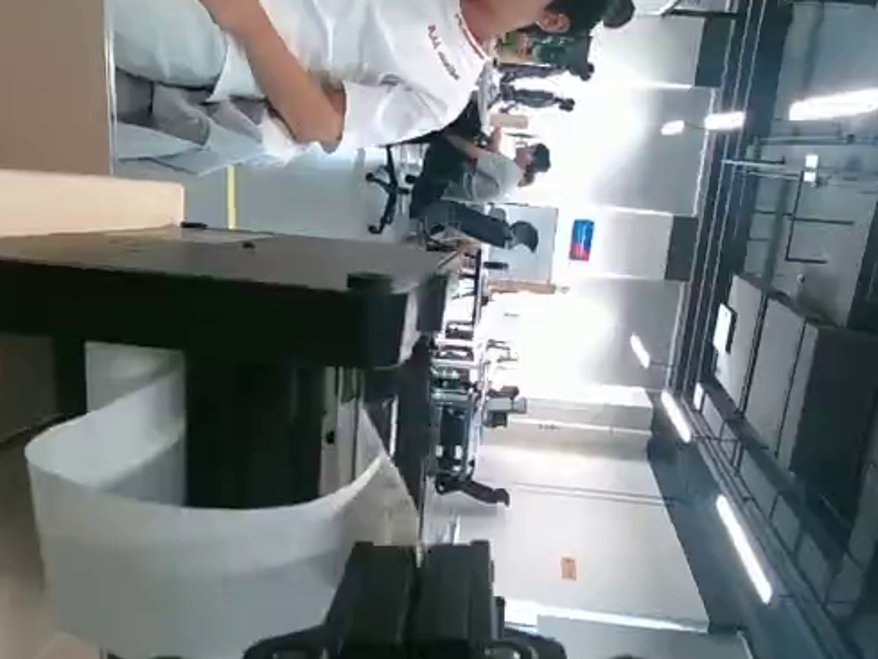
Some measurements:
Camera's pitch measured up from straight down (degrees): 85
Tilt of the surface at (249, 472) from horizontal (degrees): 74
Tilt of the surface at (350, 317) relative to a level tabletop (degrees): 85
